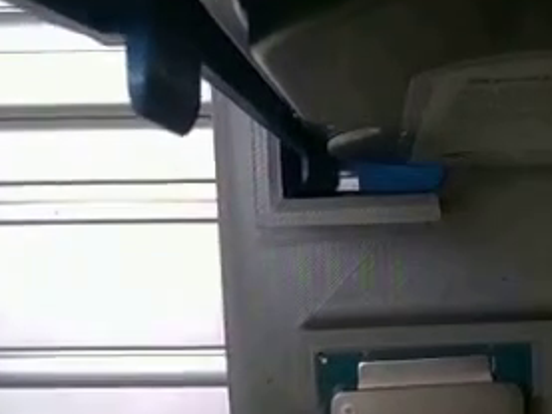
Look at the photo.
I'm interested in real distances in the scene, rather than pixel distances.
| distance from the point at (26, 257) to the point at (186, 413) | 0.053 m. |
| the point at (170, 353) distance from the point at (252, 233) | 0.037 m. |
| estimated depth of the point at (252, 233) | 0.179 m. |
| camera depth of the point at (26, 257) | 0.195 m. |
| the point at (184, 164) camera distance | 0.189 m. |
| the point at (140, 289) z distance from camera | 0.190 m. |
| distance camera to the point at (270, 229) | 0.178 m. |
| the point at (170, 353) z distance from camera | 0.190 m. |
